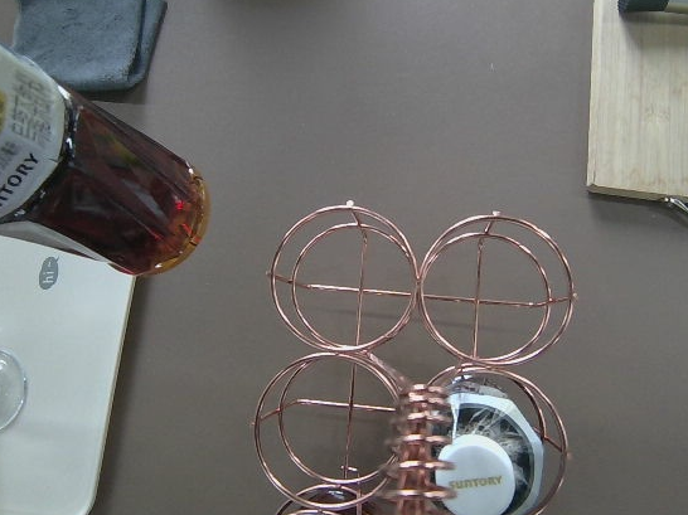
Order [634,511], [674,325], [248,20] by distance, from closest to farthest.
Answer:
[634,511], [674,325], [248,20]

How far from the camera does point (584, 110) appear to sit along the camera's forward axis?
20.25 inches

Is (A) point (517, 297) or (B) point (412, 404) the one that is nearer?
(B) point (412, 404)

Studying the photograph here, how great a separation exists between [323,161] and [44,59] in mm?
277

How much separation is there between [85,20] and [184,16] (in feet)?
0.302

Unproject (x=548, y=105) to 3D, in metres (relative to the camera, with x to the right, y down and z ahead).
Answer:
(0.183, -0.136, 0.517)

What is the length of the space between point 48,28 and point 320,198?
30.9cm

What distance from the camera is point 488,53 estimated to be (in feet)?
1.749

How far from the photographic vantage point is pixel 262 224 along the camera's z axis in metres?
0.506

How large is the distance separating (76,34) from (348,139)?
0.275 metres

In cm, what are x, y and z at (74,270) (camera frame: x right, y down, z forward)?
(-22.8, 1.1, 50.3)

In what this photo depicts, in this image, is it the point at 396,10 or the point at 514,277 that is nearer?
the point at 514,277

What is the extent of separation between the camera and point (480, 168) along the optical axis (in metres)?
0.507

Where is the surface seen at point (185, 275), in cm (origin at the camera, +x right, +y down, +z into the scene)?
(-13.3, 1.5, 49.9)

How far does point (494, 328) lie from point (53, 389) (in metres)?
0.360

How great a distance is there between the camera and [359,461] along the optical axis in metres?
0.455

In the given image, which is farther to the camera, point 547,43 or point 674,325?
point 547,43

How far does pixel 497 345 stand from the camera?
471mm

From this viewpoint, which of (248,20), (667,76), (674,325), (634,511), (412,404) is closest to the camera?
(412,404)

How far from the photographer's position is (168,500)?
45.6cm

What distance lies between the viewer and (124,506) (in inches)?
17.98

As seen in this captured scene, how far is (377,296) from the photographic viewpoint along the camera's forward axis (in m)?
0.486

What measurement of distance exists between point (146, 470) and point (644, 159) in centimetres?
47.9
